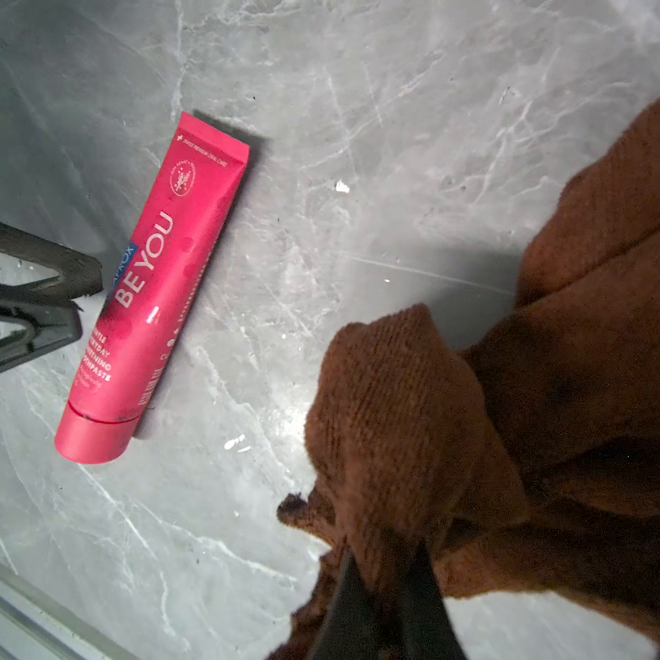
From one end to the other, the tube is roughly 152 mm.
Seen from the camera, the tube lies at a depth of 150 mm.
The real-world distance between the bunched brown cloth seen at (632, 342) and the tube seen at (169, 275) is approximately 163 mm.
